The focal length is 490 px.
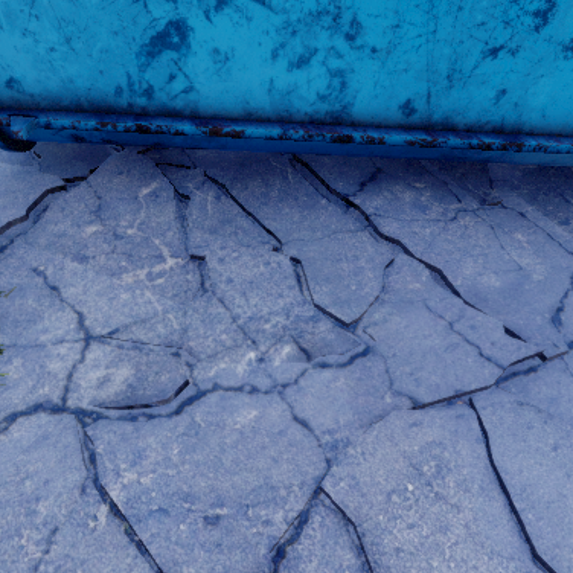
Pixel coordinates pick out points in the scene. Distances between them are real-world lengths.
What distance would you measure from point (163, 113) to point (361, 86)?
3.65 ft

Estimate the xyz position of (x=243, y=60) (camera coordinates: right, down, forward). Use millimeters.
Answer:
(-226, -1157, 2636)

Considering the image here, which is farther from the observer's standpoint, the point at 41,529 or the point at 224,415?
the point at 224,415

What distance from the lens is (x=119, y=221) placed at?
318 cm

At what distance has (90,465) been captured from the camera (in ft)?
6.74

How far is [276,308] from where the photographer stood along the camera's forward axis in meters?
2.74

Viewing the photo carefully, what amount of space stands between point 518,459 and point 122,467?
1.76 m

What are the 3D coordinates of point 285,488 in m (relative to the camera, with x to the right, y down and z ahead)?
(0.00, 0.86, 2.00)

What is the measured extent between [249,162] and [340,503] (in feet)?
8.90

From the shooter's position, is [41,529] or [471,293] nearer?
[41,529]

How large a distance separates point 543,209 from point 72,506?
11.8 ft

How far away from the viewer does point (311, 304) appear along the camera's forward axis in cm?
284

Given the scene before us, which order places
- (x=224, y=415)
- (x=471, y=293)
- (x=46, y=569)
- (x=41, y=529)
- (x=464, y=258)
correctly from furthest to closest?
(x=464, y=258) > (x=471, y=293) > (x=224, y=415) > (x=41, y=529) > (x=46, y=569)

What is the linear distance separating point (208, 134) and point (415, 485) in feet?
7.06

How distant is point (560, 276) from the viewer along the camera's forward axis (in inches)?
124

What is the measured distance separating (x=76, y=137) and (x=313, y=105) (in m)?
1.49

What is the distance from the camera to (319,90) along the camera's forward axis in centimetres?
277

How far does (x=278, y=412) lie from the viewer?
2.31 metres

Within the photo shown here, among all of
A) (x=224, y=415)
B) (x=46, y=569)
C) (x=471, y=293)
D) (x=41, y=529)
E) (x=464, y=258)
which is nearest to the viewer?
(x=46, y=569)

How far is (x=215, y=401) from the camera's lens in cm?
233

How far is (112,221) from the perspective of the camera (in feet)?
10.4

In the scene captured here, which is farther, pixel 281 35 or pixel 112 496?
pixel 281 35

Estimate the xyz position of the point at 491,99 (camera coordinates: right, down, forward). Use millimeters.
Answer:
(1139, -1022, 2823)
